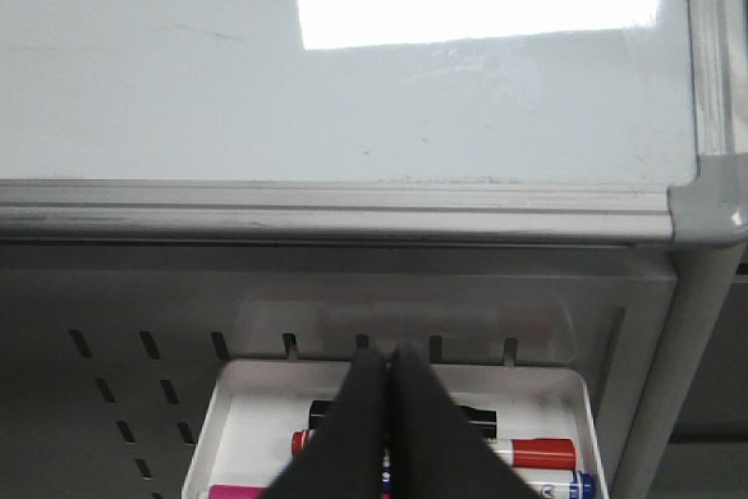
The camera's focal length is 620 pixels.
### Which side of the fingers is the white tray @ [578, 397] on, and how far over, in metres?
0.10 m to the right

### Does the robot need to move its hand up or down, as its camera sees things, to point at the white tray @ [578, 397]?
down

### How far ahead of the fingertips, along the approach axis, is the white tray @ [578, 397], in metres?
0.18 m

